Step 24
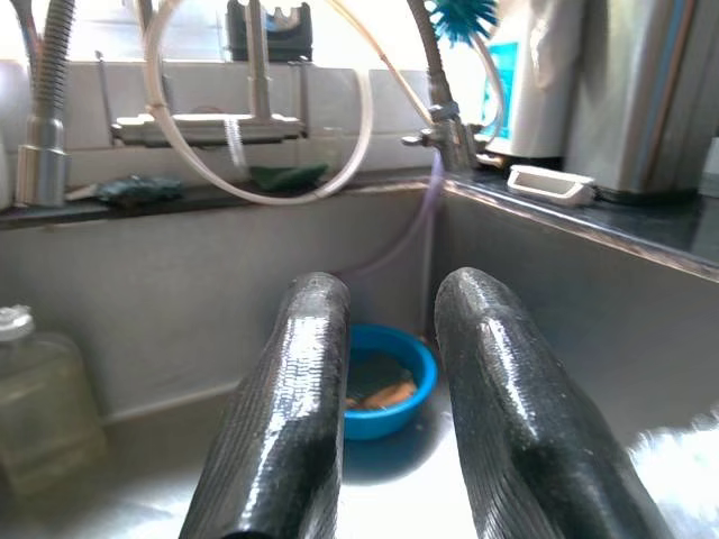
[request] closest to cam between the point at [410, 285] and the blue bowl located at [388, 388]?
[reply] The blue bowl located at [388, 388].
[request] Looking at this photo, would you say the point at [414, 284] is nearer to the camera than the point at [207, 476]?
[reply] No.
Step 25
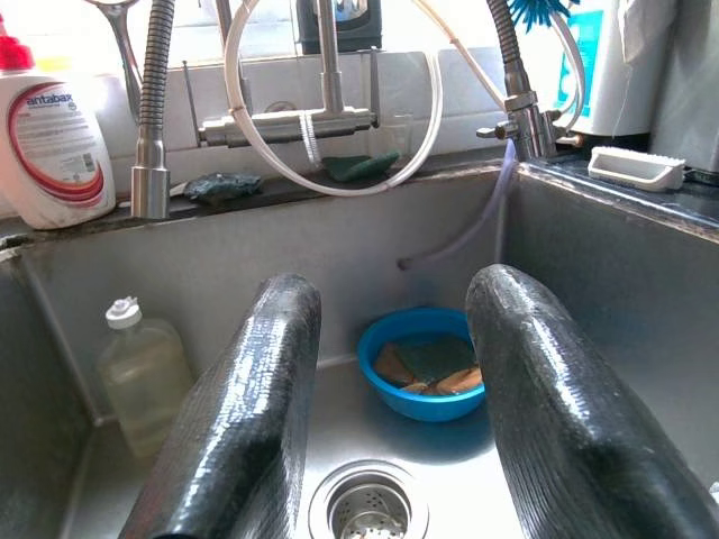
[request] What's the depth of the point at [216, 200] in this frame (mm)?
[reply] 438 millimeters.
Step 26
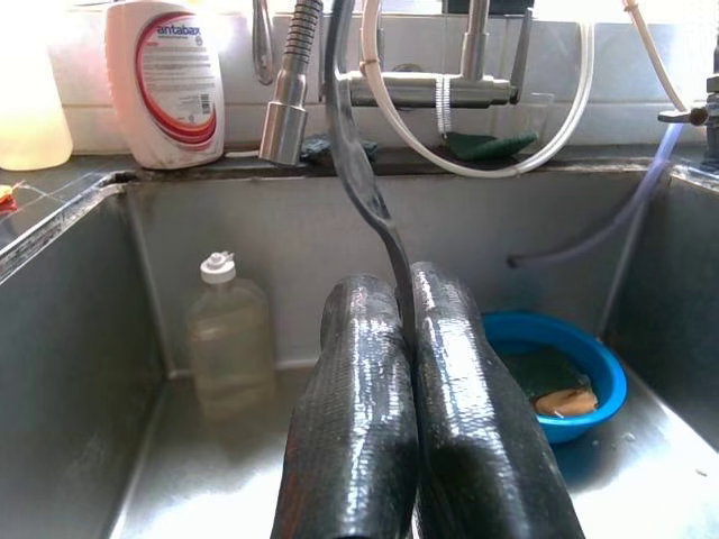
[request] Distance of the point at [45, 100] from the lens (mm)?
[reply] 378 millimeters.
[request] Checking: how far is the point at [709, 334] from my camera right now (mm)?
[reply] 390 millimeters.
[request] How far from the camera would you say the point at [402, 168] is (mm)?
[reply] 410 millimeters.
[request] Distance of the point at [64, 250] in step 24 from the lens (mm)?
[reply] 388 millimeters.
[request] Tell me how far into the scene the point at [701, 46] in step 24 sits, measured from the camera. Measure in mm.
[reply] 369 millimeters.
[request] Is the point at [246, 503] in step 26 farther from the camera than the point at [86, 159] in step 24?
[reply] No.
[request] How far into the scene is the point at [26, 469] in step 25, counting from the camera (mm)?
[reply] 344 millimeters.
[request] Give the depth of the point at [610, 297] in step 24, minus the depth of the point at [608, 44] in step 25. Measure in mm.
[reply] -83 millimeters.
